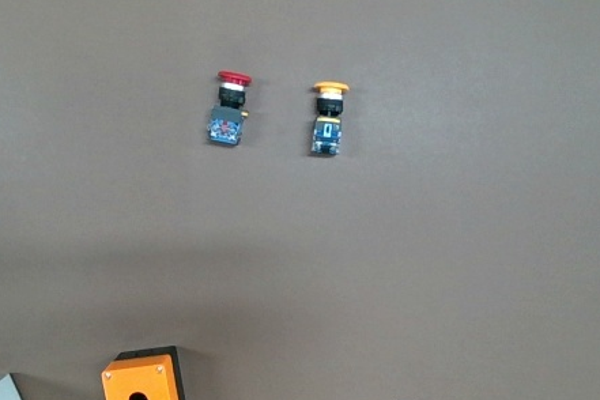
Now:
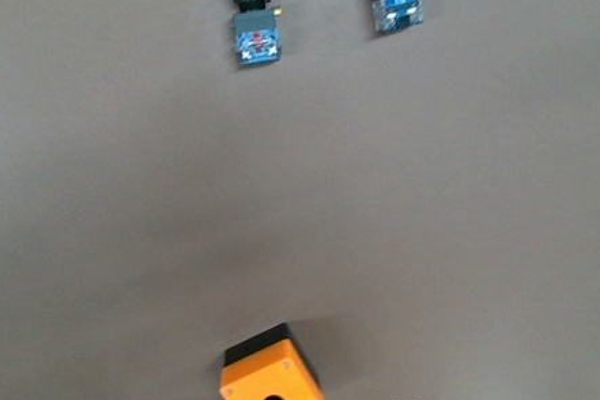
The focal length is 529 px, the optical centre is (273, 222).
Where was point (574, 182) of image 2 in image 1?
[426, 312]
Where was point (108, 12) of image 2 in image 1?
[134, 75]
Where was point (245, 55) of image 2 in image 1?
[213, 133]
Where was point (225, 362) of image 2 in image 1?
[115, 359]
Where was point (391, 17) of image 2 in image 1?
[318, 143]
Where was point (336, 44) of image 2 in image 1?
[280, 150]
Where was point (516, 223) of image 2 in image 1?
[375, 328]
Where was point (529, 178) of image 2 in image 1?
[393, 296]
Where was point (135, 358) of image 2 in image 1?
[48, 333]
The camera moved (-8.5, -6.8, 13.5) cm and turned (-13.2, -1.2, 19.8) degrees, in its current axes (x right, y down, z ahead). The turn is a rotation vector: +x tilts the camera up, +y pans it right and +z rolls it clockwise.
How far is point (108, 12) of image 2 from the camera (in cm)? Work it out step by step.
In image 1: (134, 75)
Lens distortion: small
Without the rotation = (134, 75) rotated by (13.2, 1.2, -19.8) degrees = (68, -3)
Parallax in x = 68 - 108 = -40 px
Pixels from centre = 68 - 273 = -205 px
Depth = (focal length * move right - pixels from centre * move ahead) / parallax = (529 * (-8.5) - (-205) * 13.5) / (-40) = (-4496.5 - (-2767.5)) / (-40) = -1729 / (-40) = 43.2 cm
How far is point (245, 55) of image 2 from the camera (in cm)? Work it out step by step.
In image 1: (213, 133)
Lens distortion: small
Without the rotation = (213, 133) rotated by (13.2, 1.2, -19.8) degrees = (171, 29)
Parallax in x = 171 - 245 = -74 px
Pixels from centre = 171 - 273 = -102 px
Depth = (focal length * move right - pixels from centre * move ahead) / parallax = (529 * (-8.5) - (-102) * 13.5) / (-74) = (-4496.5 - (-1377)) / (-74) = -3119.5 / (-74) = 42.2 cm
